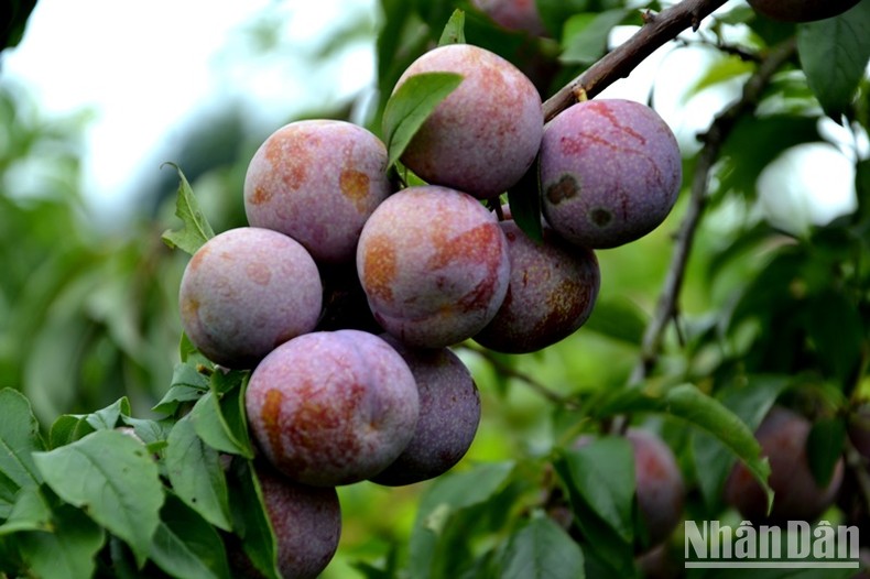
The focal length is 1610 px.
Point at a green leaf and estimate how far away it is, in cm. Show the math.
Position in the image: (108, 484)
Edges: (60, 447), (156, 524)
Apparent size = √((156 − 60)² + (524 − 447)²) = 123 px
Physical size ≈ 3.2 cm
Distance from the camera = focal length × physical size ÷ apparent size = 1610 × 3.2 ÷ 123 = 41.9 cm
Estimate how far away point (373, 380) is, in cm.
42.9
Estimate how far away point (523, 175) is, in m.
0.465
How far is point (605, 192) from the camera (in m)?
0.457
